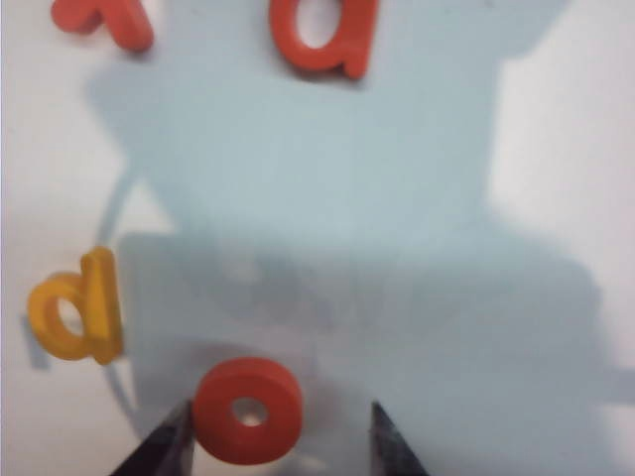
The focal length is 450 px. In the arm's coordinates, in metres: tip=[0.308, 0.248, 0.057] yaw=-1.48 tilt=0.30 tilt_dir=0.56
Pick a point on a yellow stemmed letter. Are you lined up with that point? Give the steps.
Yellow stemmed letter: pixel (77, 306)
Going straight down, the gripper lands at: (292, 382)
Gap right in the image ~ -0.058 m
Gap up in the image ~ 0.011 m
Image right, in the arm's axes = (cos(yaw), sin(yaw)) = (cos(-1.48), sin(-1.48)) = (0.091, -0.996)
Image up, in the arm's axes = (-sin(yaw), cos(yaw)) = (0.996, 0.091)
Move = gap right * image right + gap up * image up = -0.058 * (0.091, -0.996) + 0.011 * (0.996, 0.091) = (0.006, 0.059) m
New position = tip + move = (0.308, 0.248) + (0.006, 0.059) = (0.314, 0.307) m
Length of the move = sqrt(0.006**2 + 0.059**2) = 0.059 m
Lined up (within 0.02 m)? 0.059 >= 0.02, so no
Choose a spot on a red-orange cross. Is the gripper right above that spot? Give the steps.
Red-orange cross: pixel (104, 17)
Going straight down, the gripper lands at: (292, 382)
Gap right in the image ~ -0.040 m
Gap up in the image ~ 0.079 m
Image right, in the arm's axes = (cos(yaw), sin(yaw)) = (cos(-1.48), sin(-1.48)) = (0.091, -0.996)
Image up, in the arm's axes = (-sin(yaw), cos(yaw)) = (0.996, 0.091)
Move = gap right * image right + gap up * image up = -0.040 * (0.091, -0.996) + 0.079 * (0.996, 0.091) = (0.075, 0.047) m
New position = tip + move = (0.308, 0.248) + (0.075, 0.047) = (0.383, 0.295) m
Length of the move = sqrt(0.075**2 + 0.047**2) = 0.089 m
Lined up (within 0.02 m)? 0.089 >= 0.02, so no
